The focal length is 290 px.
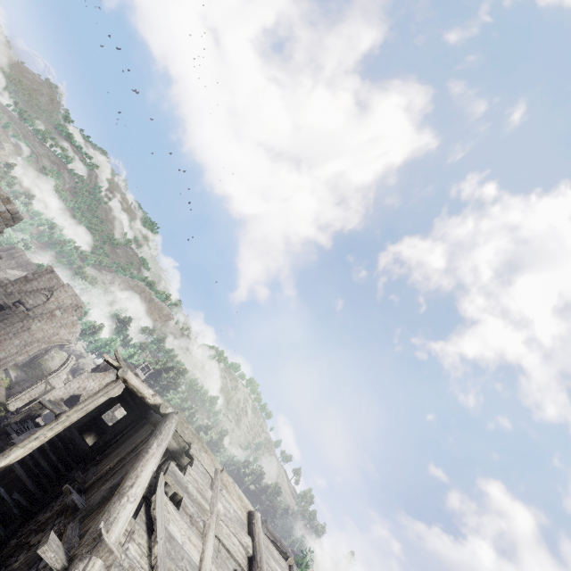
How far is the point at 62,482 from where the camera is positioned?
10734mm

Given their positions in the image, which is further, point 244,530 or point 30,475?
point 30,475

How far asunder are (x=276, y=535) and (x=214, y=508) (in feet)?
82.1

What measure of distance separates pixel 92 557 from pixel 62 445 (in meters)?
9.38

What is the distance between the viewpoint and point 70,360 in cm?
3328

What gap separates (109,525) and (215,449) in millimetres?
68793

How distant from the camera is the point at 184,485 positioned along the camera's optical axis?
26.5ft

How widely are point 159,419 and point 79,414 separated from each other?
248 centimetres

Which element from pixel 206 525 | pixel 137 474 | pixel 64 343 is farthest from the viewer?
pixel 64 343

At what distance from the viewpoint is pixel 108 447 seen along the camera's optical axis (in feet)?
40.7

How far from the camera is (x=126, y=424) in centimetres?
1306

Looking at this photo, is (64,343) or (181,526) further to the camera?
(64,343)

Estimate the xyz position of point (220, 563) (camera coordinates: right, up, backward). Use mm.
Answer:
(-1670, -7175, -7371)

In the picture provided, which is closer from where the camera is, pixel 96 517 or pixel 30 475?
pixel 96 517

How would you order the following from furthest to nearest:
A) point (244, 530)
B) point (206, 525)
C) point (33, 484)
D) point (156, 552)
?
point (33, 484) > point (244, 530) > point (206, 525) > point (156, 552)

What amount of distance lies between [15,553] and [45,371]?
175ft

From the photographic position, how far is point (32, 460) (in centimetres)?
1123

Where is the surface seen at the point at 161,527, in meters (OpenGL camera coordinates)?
(-2.67, -5.24, -6.17)

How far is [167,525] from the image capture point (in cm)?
656

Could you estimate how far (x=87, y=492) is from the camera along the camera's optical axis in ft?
26.4

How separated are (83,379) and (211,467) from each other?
31990 millimetres

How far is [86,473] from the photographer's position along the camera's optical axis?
396 inches

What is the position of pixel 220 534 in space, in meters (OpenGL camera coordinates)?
(-1.82, -7.00, -8.02)
